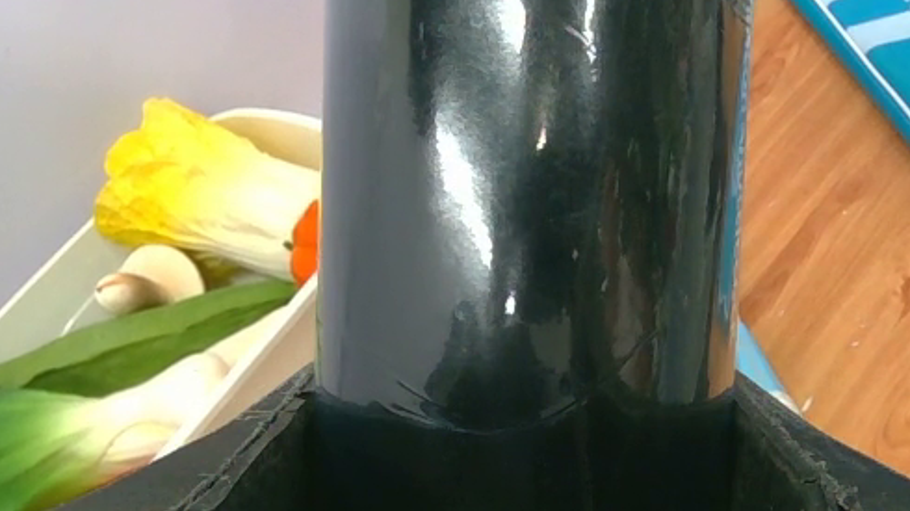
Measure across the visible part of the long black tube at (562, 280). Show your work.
Real size ≈ 5.7 cm
Endpoints: (322, 273), (732, 286)
Size in the image = √((732 − 322)² + (286 − 273)²) = 410 px
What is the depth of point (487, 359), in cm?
9.9
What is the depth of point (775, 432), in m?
0.112
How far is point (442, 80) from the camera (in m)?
0.097
